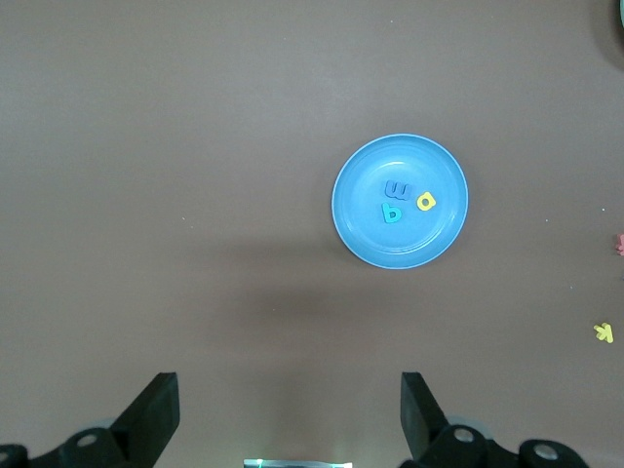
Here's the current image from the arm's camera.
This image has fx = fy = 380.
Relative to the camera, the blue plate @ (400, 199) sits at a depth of 56.3 centimeters.
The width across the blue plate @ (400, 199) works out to 19.4 centimeters.
